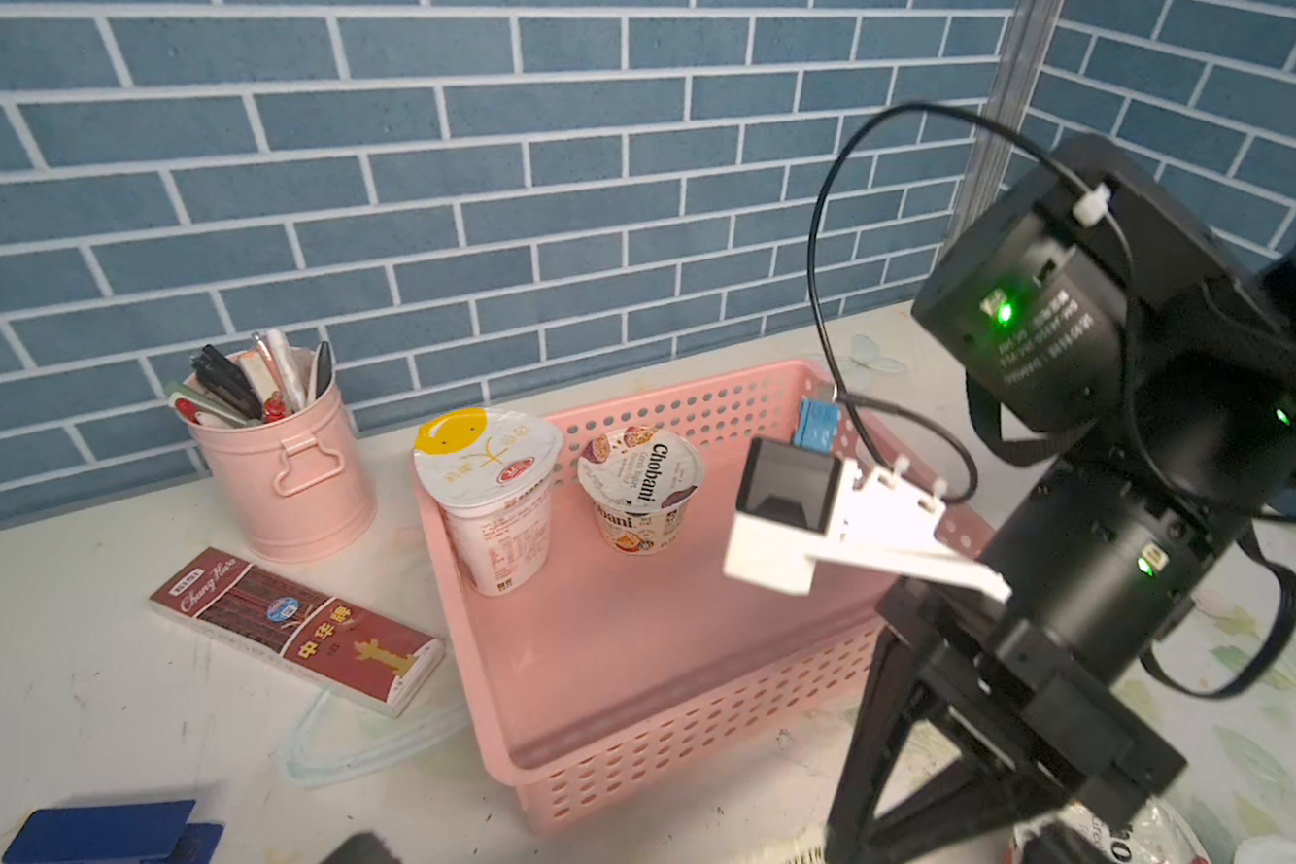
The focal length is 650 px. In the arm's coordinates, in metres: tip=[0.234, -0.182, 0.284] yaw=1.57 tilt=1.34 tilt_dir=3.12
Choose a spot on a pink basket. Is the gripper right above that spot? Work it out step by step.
Pink basket: at (634, 662)
Spot straight below the gripper: below the picture
Error right in the picture: about -0.021 m
Error up in the picture: about 0.215 m
Picture right, in the arm's axes = (cos(yaw), sin(yaw)) = (cos(1.57), sin(1.57)) = (0.001, 1.000)
Picture up, in the arm's axes = (-sin(yaw), cos(yaw)) = (-1.000, 0.001)
Move = error right * picture right + error up * picture up = -0.021 * (0.001, 1.000) + 0.215 * (-1.000, 0.001) = (-0.215, -0.021) m
New position = tip + move = (0.234, -0.182) + (-0.215, -0.021) = (0.019, -0.203) m
Length of the move = sqrt((-0.215)^2 + (-0.021)^2) = 0.216 m
Lined up (within 0.02 m)? 0.216 >= 0.02, so no
